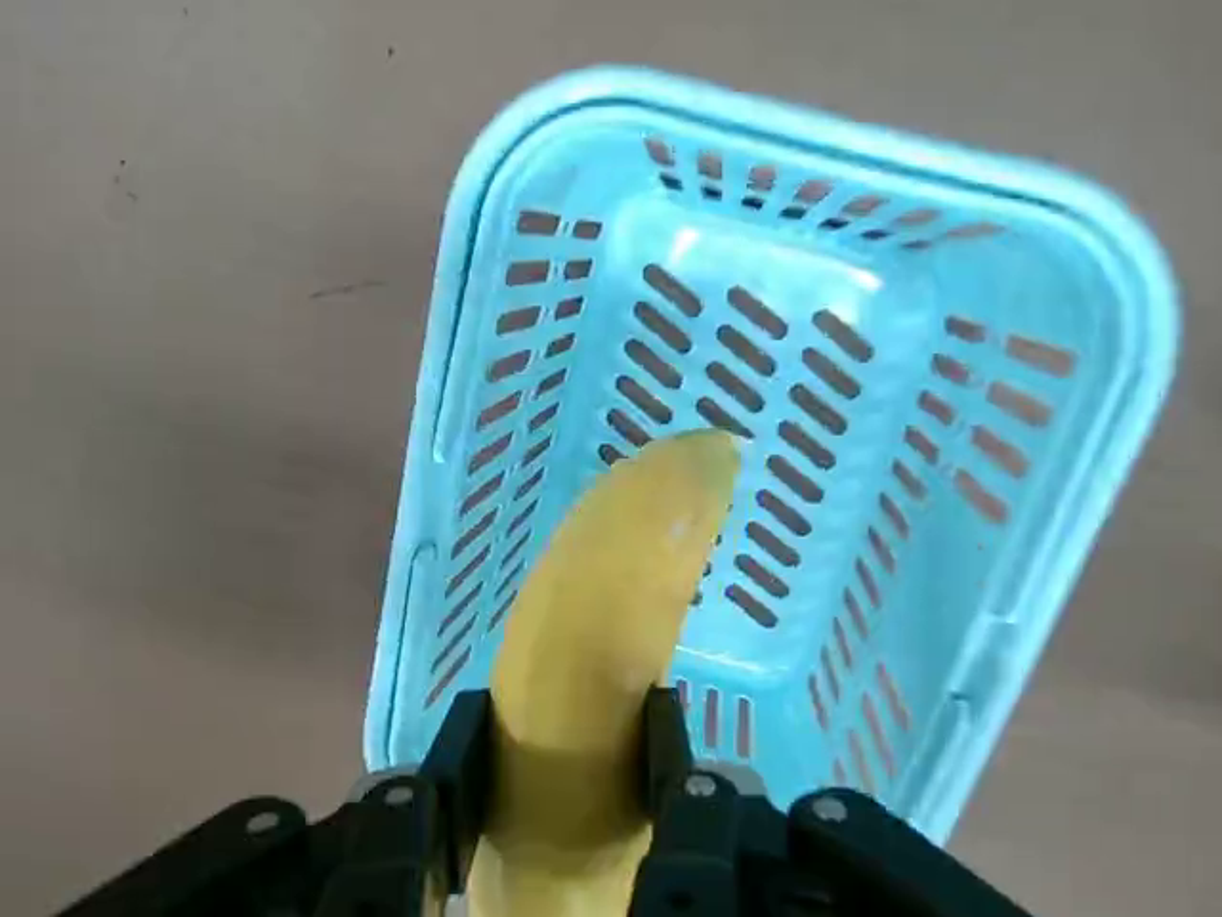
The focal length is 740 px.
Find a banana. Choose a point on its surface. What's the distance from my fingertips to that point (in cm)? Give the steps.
Where the fingertips would meet: at (572, 721), depth ≈ 15.6 cm
Banana: at (596, 619), depth ≈ 14.4 cm
Forward = object depth − fingertip depth = 14.4 − 15.6 = -1.2 cm
Right of the fingertips ≈ 0.5 cm
Down from the fingertips ≈ -2.4 cm
Distance = √(forward² + right² + down²) = √((-1.2)² + 0.5² + (-2.4)²) = 2.7 cm
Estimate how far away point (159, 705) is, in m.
0.460
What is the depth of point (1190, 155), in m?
0.302
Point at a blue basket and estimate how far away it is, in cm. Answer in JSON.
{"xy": [930, 325], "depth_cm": 31.7}
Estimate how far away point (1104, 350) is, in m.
0.194
